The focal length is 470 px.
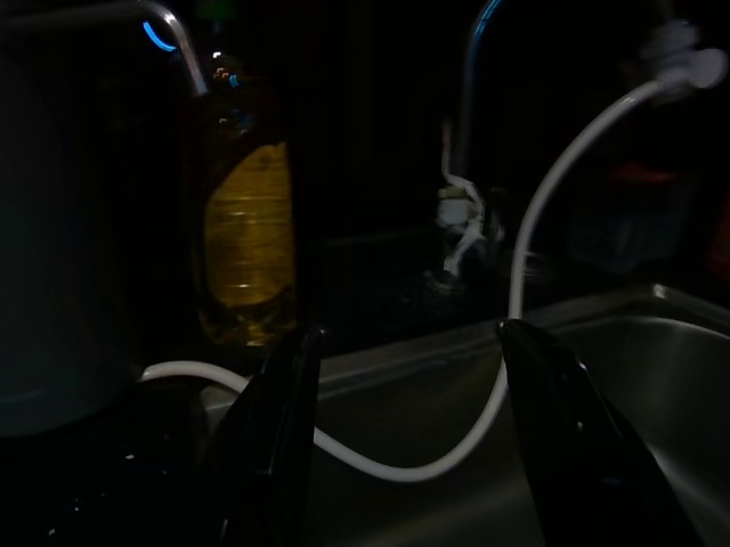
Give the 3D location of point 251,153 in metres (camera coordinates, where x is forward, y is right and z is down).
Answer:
(0.328, -0.084, -0.083)

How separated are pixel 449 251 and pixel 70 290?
0.298 m

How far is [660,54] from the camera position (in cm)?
35.7

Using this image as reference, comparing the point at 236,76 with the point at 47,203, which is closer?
the point at 47,203

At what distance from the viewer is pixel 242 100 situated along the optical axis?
30.8 cm

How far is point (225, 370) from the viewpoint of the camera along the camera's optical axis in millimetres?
331

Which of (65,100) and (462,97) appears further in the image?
(462,97)

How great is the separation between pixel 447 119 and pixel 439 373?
0.765 ft

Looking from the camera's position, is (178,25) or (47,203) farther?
(47,203)

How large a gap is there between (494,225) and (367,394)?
0.181 m

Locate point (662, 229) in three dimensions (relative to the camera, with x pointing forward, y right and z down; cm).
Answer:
(53.0, 34.0, -4.6)

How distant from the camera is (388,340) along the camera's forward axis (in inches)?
15.75

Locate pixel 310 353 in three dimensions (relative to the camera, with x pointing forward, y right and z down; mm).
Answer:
(93, -12, 17)

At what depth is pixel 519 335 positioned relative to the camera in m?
0.095

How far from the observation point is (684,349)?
0.469 metres

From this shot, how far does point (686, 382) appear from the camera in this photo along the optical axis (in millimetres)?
470

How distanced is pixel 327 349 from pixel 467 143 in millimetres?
218

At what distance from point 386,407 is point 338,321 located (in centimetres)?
8.5

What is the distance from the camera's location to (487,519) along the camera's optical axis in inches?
17.73

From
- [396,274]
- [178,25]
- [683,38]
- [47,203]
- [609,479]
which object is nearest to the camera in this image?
[609,479]

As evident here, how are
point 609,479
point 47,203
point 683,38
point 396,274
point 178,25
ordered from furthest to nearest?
point 396,274
point 683,38
point 47,203
point 178,25
point 609,479

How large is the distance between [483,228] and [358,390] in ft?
0.571

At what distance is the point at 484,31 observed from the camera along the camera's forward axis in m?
0.366
